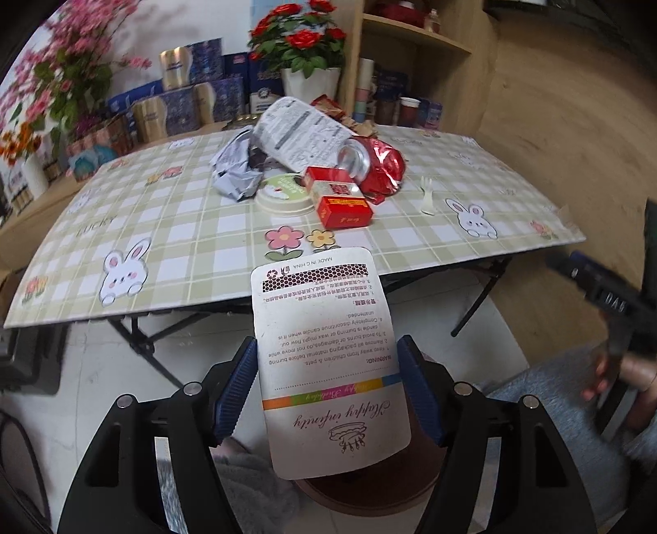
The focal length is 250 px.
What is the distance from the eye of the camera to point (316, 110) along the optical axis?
345mm

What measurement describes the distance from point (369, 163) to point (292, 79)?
1.667 feet

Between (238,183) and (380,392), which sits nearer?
(380,392)

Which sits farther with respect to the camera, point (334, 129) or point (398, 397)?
point (334, 129)

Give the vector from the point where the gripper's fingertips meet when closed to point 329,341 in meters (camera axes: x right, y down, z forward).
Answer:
(0.002, -0.004, -0.017)

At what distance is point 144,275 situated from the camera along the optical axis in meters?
0.22

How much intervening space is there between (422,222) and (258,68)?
831 mm

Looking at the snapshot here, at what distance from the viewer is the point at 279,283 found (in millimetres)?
127

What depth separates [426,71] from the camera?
748mm

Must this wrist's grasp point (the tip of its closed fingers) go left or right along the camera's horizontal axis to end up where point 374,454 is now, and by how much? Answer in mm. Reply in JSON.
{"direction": "right", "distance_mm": 23}

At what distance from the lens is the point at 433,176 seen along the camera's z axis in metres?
0.43

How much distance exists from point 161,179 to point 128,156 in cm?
30.6

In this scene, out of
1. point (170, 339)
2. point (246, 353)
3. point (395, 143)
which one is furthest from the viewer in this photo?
point (170, 339)

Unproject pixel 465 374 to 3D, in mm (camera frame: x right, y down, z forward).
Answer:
(439, 320, 671)

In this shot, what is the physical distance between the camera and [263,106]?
2.553 ft

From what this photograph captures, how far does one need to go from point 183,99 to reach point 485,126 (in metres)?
1.08

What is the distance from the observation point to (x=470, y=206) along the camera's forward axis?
36.4 centimetres

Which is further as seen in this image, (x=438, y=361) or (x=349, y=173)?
(x=438, y=361)

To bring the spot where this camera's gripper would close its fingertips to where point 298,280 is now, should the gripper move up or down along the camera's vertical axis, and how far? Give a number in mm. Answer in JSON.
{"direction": "up", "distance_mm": 31}

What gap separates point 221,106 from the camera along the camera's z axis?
69.0cm

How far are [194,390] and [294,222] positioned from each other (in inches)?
9.64

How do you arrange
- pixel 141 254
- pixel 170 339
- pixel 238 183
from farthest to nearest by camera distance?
pixel 170 339 → pixel 238 183 → pixel 141 254

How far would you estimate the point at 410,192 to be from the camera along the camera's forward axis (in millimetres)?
368

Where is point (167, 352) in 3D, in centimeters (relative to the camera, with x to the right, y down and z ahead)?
(-49.8, 24.9, 64.9)

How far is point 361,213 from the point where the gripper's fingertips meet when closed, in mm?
181

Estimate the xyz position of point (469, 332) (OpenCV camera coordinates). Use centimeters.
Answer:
(50.2, 20.8, 77.4)

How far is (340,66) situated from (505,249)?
673 millimetres
